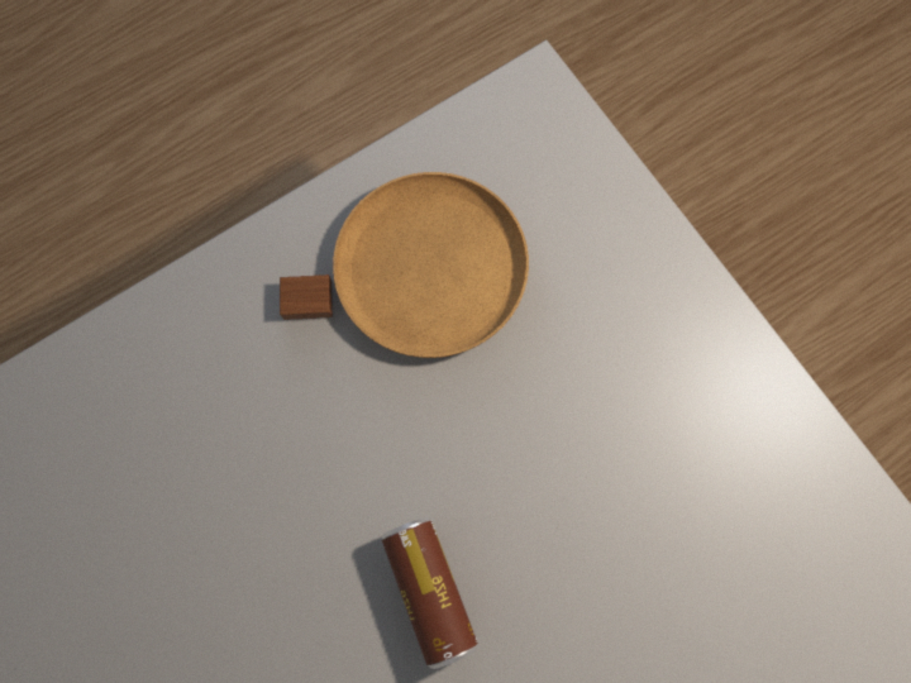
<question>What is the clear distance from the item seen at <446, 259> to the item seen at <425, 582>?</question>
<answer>About 16.4 cm.</answer>
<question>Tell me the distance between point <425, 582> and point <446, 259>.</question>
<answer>About 34.3 cm.</answer>
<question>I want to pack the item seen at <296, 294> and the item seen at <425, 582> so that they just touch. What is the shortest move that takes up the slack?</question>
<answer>About 23.8 cm.</answer>
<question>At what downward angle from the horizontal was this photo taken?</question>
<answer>About 76°.</answer>
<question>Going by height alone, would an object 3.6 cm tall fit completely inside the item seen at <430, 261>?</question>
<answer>Nope.</answer>
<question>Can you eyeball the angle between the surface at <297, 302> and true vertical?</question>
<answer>About 90°.</answer>
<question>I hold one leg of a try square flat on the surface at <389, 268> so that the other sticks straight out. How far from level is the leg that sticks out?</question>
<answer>About 90°.</answer>
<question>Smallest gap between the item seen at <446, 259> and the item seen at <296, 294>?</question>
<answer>About 0.6 cm.</answer>
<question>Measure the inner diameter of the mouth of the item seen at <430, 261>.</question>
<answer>About 20.5 cm.</answer>
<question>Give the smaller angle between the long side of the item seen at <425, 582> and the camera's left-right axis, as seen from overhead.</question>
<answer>About 69°.</answer>
